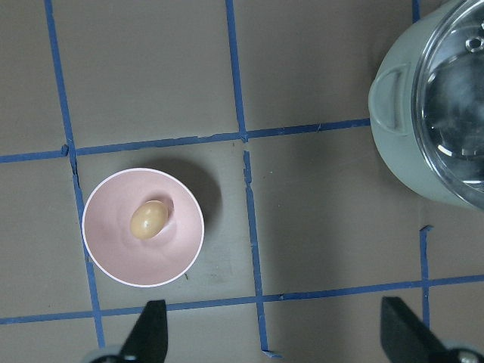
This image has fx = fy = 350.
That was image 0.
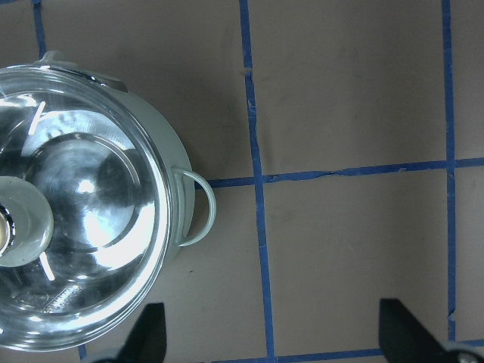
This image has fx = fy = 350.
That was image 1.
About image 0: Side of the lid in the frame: right.
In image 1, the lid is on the left.
